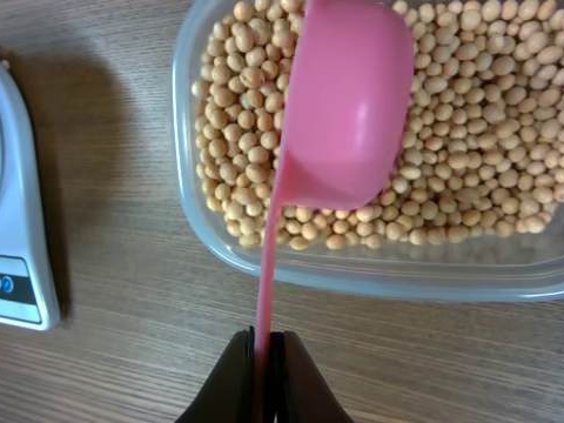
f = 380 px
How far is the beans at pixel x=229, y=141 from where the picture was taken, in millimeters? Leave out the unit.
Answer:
145
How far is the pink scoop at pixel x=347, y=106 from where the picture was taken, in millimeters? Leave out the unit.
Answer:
110
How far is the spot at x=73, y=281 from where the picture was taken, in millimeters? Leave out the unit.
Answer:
280
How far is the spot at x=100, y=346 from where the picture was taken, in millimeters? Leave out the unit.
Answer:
281
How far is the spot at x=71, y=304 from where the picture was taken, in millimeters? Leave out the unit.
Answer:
285
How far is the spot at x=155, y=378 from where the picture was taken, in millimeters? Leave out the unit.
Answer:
268
